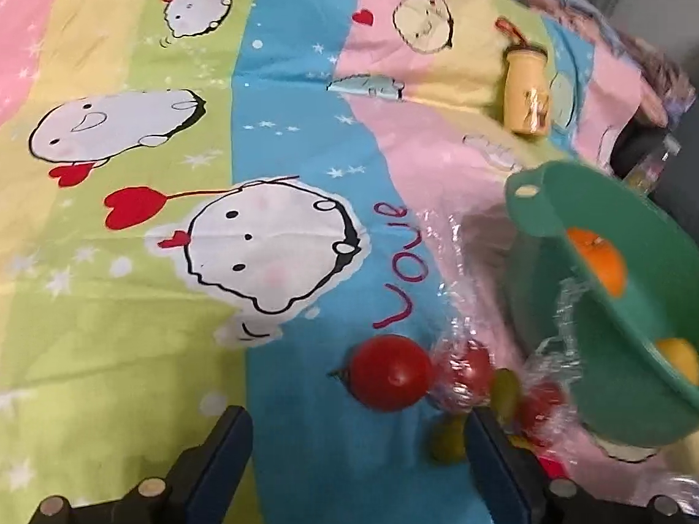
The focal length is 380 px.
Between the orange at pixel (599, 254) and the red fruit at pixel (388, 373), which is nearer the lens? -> The red fruit.
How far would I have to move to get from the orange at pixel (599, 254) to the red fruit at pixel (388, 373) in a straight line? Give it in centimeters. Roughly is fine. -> ~17 centimeters.
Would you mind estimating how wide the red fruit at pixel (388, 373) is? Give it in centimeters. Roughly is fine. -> ~3 centimeters.
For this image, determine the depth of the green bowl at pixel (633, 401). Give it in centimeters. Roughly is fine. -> ~14 centimeters.
